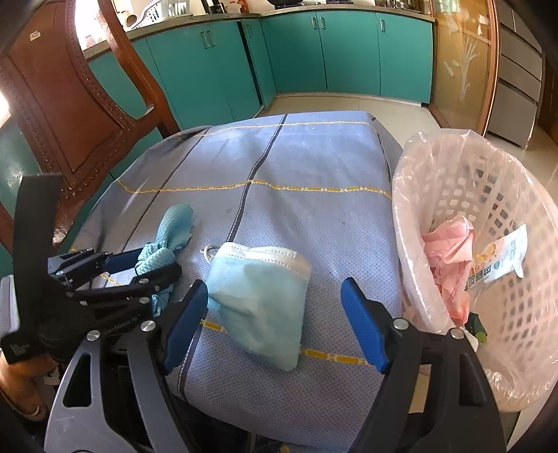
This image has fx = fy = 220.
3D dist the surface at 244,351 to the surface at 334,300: 7.4 cm
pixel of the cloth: 174,223
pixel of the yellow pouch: Yellow pouch not found
